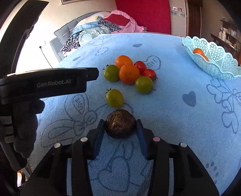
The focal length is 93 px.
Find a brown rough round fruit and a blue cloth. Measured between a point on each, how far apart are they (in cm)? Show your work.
Brown rough round fruit: at (120, 126), depth ≈ 10.8 cm
Blue cloth: at (173, 120), depth ≈ 11.8 cm
Difference across the image ≈ 7.9 cm
Depth difference = 11.8 - 10.8 = 1.0 cm
Straight-line distance = √(difference across the image² + depth difference²) = √(7.9² + 1.0²) = 8.0 cm
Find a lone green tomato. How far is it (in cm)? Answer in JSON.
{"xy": [115, 98], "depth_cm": 14.0}
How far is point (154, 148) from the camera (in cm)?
6.7
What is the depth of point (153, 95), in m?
0.153
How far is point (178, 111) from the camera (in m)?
0.124
